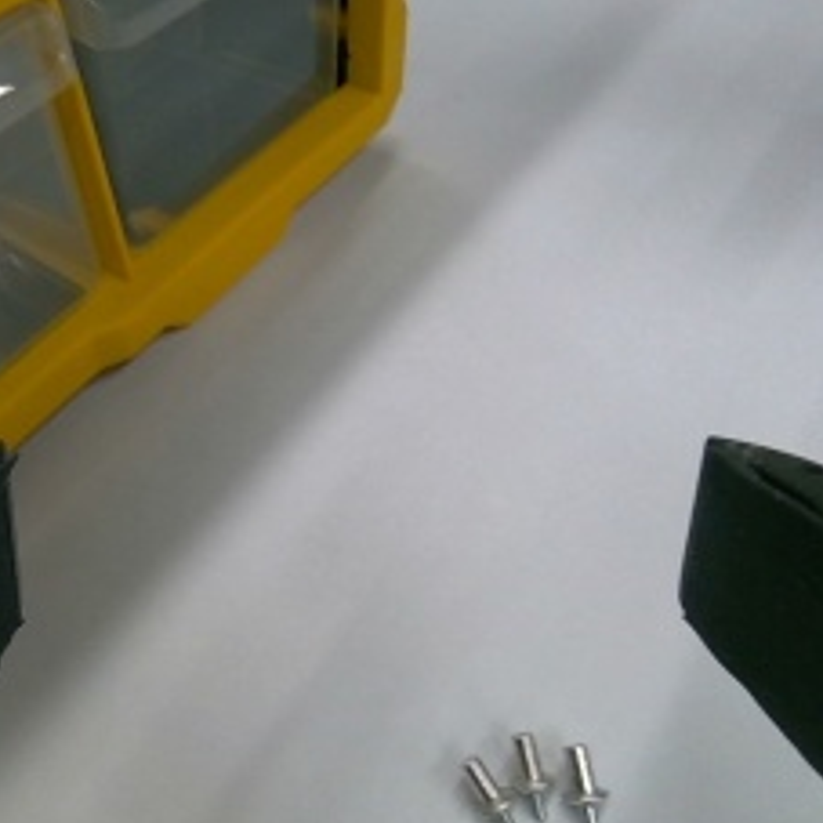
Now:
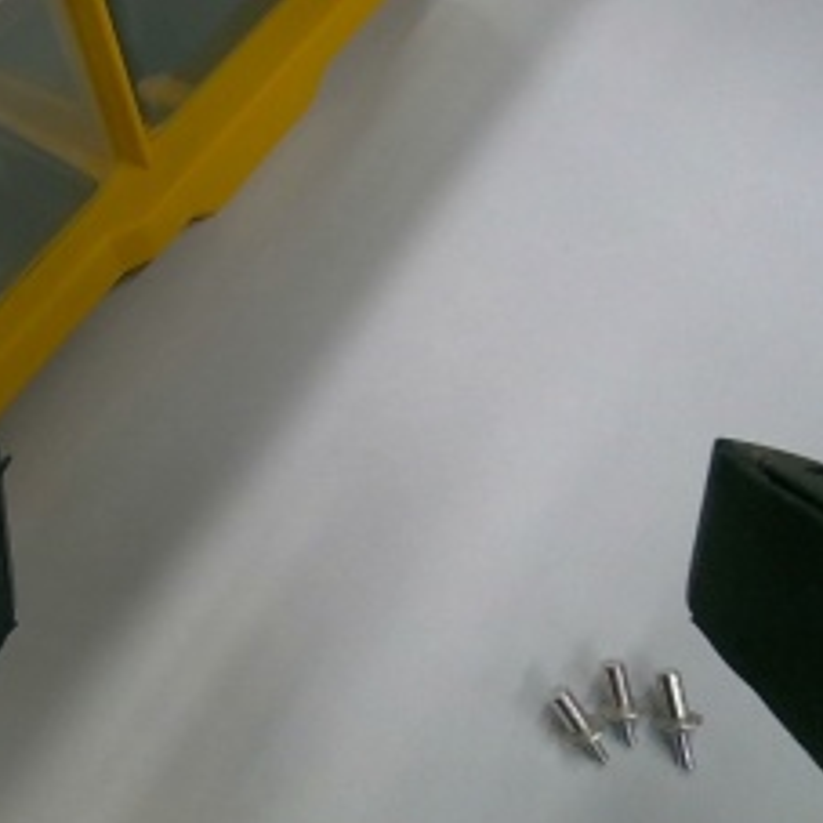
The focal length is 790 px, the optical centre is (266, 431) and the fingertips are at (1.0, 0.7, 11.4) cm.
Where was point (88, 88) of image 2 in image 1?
[81, 213]
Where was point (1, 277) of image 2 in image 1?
out of view
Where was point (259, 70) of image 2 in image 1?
[233, 207]
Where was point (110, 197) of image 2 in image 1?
[94, 303]
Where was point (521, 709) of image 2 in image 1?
[436, 781]
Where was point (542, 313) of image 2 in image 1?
[474, 422]
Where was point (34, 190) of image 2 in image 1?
[28, 293]
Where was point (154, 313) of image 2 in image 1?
[125, 407]
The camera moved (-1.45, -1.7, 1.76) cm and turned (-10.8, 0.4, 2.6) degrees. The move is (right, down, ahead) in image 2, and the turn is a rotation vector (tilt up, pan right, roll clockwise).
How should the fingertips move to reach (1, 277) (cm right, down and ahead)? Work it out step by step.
Same point in image 1: out of view, so can't triangulate
Depth ≈ 18.4 cm
Right of the camera = (x − centre x) × depth / focal length = (1 − 266) × 18.4 / 790 = -6.2 cm
Down from the camera = (y − centre y) × depth / focal length = (277 − 431) × 18.4 / 790 = -3.6 cm
From the fingertips = (right, down, depth) − fingertips = (-6.2, -3.6, 18.4) − (1.0, 0.7, 11.4) = (-7.2, -4.3, 7.0) cm
Between the fingers? no
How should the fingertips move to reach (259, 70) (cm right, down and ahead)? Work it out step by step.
Same point in image 1: (233, 207)
Lens distortion: small
With the camera's turn undone = (233, 207) rotated by (10.8, -0.4, -2.6) degrees = (210, 37)
Parallax in x = 210 − 259 = -49 px
Pixels from centre = 210 − 266 = -56 px
Depth = (focal length × move right − pixels from centre × move ahead) / parallax = (790 × (-1.45) − (-56) × 1.76) / (-49) = (-1145.5 − (-98.56)) / (-49) = -1046.94 / (-49) = 21.4 cm
Right of the camera = (x − centre x) × depth / focal length = (259 − 266) × 21.4 / 790 = -0.2 cm
Down from the camera = (y − centre y) × depth / focal length = (70 − 431) × 21.4 / 790 = -9.8 cm
From the fingertips = (right, down, depth) − fingertips = (-0.2, -9.8, 21.4) − (1.0, 0.7, 11.4) = (-1.2, -10.5, 10.0) cm
Between the fingers? no
